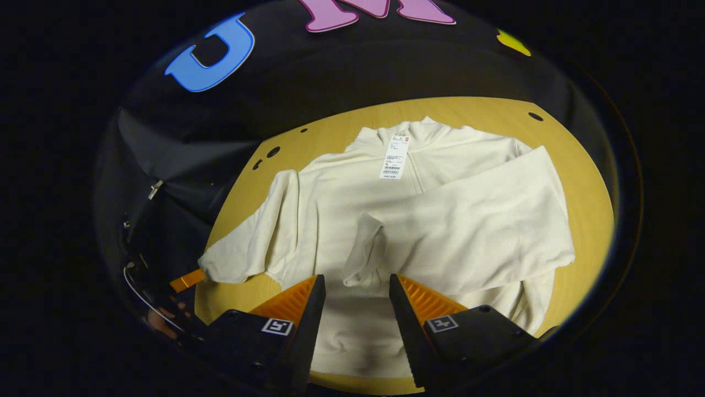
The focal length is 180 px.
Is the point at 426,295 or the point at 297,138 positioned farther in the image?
the point at 297,138

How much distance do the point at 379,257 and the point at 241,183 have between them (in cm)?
50.6

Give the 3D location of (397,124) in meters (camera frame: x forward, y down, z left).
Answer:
(0.382, -0.217, -0.108)

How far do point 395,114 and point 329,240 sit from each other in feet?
1.32

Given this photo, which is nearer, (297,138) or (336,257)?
(336,257)

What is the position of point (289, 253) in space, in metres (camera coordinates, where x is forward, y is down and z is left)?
(0.257, 0.091, 0.101)

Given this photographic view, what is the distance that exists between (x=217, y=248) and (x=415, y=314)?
0.45 metres

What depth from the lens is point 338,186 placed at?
31.2 centimetres

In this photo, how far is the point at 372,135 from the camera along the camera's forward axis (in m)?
0.37

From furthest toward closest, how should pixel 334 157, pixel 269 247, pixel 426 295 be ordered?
pixel 334 157, pixel 269 247, pixel 426 295

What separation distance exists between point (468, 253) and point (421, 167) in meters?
0.17

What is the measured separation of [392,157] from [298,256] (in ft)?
0.81

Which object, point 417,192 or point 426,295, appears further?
point 417,192

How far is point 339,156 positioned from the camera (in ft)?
1.13

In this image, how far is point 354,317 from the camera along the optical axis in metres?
0.17

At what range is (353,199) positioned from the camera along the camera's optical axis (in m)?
0.28

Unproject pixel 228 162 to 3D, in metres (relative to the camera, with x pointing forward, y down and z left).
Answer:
(0.595, -0.193, 0.531)

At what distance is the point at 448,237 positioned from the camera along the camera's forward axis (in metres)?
0.19

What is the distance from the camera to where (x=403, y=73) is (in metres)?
0.34

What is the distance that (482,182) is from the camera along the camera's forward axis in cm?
20.4

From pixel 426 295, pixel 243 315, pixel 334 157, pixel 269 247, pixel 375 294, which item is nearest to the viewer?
pixel 243 315

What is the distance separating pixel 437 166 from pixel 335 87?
0.37m

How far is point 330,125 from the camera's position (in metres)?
0.50
